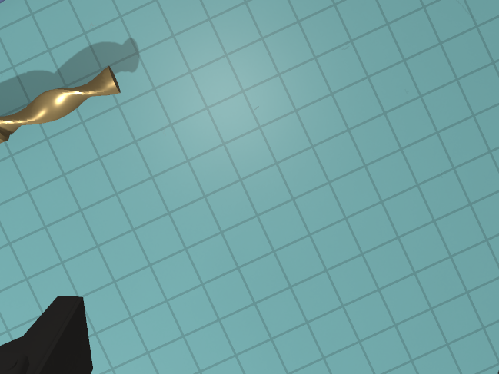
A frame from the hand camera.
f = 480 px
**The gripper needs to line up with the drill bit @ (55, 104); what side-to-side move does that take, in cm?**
left 9.2 cm

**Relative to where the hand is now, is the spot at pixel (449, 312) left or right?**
right

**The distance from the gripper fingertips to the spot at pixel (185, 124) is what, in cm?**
10.5 cm

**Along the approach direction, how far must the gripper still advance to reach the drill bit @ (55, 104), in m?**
0.086 m

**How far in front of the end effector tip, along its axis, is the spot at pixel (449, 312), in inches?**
2.4 in

